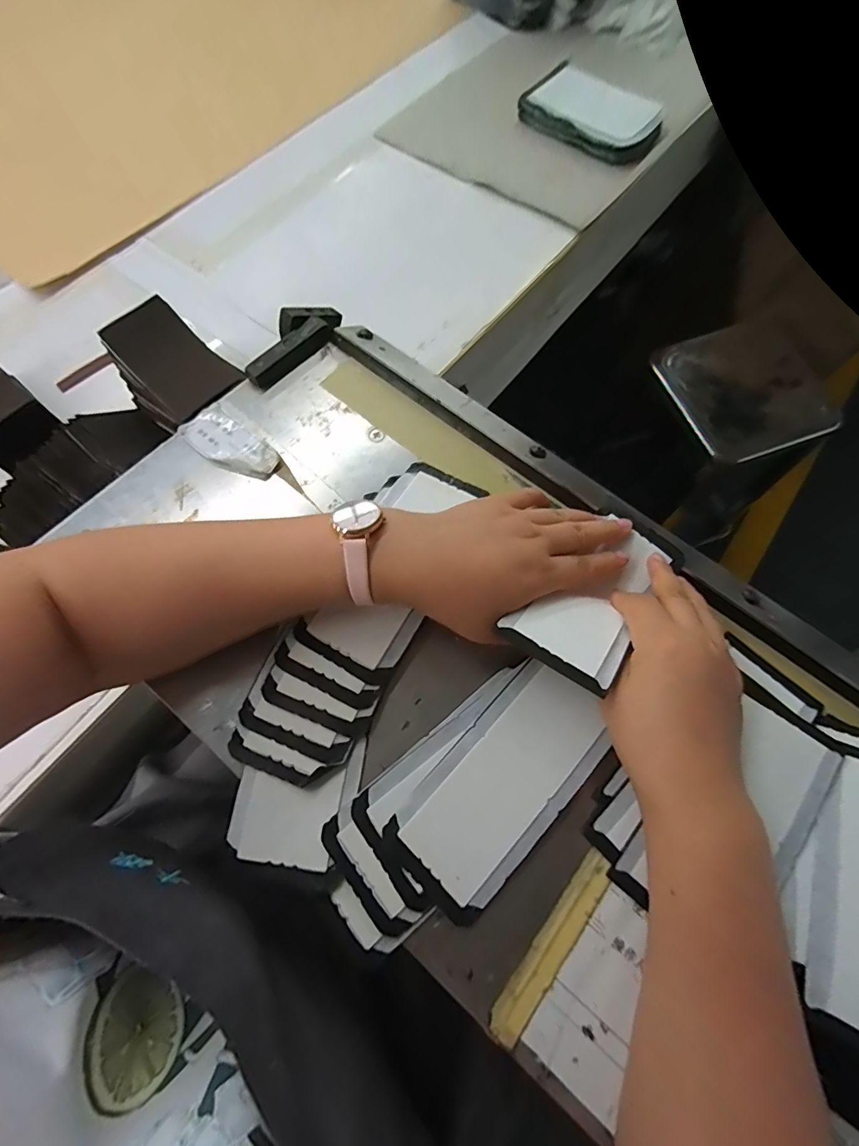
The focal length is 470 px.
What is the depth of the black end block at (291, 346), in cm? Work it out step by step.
Opposite edges: (253, 384), (330, 307)
True size ≈ 9.3 cm
Size in pixels = sqrt((330 - 253)^2 + (384 - 307)^2) = 109 px
Distance = focal length * true size / size in pixels = 470 * 9.3 / 109 = 40.1 cm
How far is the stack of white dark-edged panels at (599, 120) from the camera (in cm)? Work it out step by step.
Opposite edges: (524, 91), (653, 147)
True size ≈ 21.0 cm
Size in pixels = sqrt((653 - 524)^2 + (147 - 91)^2) = 141 px
Distance = focal length * true size / size in pixels = 470 * 21.0 / 141 = 70.0 cm
